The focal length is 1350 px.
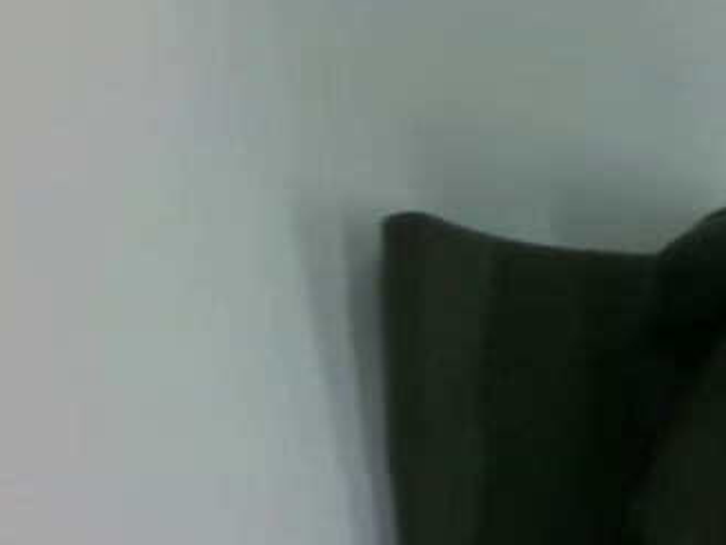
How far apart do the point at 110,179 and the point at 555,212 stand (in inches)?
3.36

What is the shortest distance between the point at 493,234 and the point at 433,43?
1.52 inches

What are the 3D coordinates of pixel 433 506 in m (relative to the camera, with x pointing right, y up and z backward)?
(0.011, -0.037, -0.215)

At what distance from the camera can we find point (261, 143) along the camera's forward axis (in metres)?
0.230

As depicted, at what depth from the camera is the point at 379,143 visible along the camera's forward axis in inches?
9.49

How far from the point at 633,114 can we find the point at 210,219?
9.8cm

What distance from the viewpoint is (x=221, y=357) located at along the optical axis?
212mm

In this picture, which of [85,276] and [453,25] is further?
[453,25]

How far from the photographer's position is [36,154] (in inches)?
8.28

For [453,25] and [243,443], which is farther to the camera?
[453,25]

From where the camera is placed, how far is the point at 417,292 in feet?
0.737

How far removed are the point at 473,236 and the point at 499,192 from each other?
20mm

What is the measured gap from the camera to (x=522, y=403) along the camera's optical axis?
0.745 ft

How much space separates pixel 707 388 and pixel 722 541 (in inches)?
1.10

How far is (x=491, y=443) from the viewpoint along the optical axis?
0.222 m

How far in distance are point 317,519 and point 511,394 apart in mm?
40

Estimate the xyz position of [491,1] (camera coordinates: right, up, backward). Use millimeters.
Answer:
(25, 53, -265)

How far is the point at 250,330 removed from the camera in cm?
21.6

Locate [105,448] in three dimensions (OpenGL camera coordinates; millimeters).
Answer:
(-37, -26, -199)

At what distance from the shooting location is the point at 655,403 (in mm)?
232
